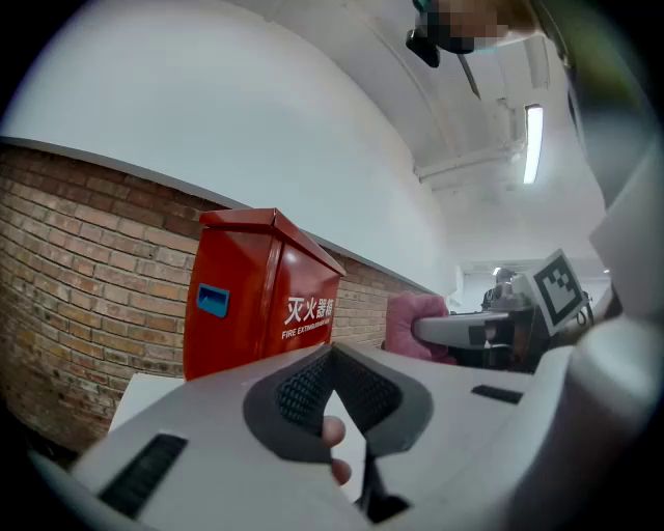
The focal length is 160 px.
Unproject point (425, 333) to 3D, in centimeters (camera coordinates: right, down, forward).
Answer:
(10.1, 7.1, 14.5)

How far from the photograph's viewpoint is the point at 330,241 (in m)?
0.724

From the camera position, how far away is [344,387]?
0.293ft

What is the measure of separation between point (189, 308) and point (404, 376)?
1.059 feet

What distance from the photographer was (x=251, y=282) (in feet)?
0.590

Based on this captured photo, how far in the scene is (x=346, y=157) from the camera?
0.808m

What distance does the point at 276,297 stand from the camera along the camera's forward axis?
0.200m

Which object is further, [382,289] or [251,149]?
[382,289]

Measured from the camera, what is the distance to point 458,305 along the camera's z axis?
128.43 inches

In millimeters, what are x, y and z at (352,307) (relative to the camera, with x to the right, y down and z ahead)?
(141, 274, 1029)

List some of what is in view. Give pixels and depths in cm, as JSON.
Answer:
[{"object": "cloth", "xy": [413, 316], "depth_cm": 15.9}]

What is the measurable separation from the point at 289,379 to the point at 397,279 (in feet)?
5.207

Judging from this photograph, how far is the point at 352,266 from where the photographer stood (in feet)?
3.388

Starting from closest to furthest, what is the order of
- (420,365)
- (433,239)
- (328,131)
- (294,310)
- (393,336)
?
(420,365) < (393,336) < (294,310) < (328,131) < (433,239)

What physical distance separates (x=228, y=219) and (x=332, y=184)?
2.149 ft

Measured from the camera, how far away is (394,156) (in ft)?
4.203

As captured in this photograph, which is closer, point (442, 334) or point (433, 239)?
point (442, 334)

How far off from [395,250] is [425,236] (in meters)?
0.892
